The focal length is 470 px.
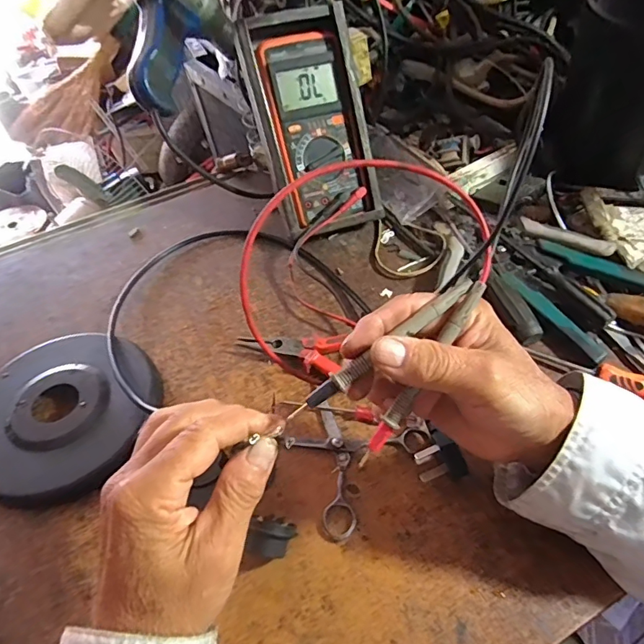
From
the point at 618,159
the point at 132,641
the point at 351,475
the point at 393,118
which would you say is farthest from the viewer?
the point at 393,118

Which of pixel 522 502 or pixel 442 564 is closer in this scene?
pixel 522 502

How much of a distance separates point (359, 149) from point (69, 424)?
382 mm

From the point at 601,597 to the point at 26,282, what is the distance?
608 mm

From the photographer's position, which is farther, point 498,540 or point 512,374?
point 498,540

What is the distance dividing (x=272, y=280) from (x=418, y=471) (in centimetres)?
25.5

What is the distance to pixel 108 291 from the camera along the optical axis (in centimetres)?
51.8

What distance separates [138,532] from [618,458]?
253mm

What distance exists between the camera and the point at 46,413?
0.422m

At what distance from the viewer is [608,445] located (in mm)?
246

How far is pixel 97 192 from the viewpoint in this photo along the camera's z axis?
1.296 metres

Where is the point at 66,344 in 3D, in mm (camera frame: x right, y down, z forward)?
(-234, 22, 448)

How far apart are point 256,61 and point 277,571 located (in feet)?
1.475

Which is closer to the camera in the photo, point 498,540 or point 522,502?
point 522,502

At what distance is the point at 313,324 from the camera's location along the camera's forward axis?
1.518ft

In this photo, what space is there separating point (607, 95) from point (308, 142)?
0.309 meters

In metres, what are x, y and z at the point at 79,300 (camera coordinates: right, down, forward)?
(-0.254, -0.021, 0.513)

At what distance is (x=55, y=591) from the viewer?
32.9 cm

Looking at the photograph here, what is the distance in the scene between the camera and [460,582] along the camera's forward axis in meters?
0.305

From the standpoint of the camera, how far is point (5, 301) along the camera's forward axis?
0.519 meters

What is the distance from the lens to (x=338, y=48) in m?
0.481

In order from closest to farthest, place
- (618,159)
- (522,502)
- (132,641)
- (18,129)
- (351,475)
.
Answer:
1. (132,641)
2. (522,502)
3. (351,475)
4. (618,159)
5. (18,129)

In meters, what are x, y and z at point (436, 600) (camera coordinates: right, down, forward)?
(0.077, 0.188, 0.299)
